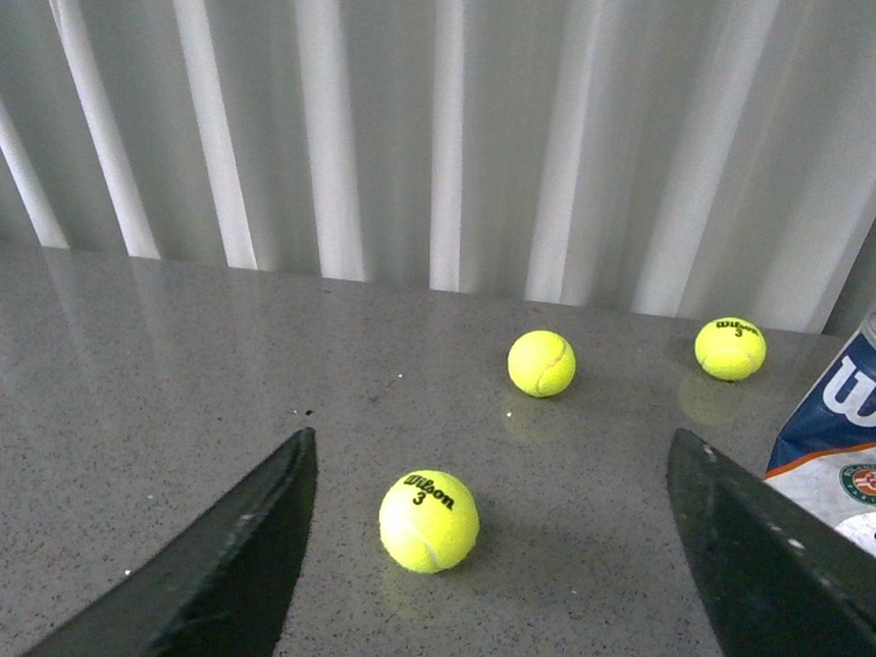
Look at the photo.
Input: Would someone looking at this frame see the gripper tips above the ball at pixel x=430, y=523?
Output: Yes.
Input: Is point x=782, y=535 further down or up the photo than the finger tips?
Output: Down.
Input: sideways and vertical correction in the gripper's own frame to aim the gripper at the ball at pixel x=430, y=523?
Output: Left by 1.3 cm, then down by 20.9 cm.
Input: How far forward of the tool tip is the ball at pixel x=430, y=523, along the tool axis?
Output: Around 16.6 cm.
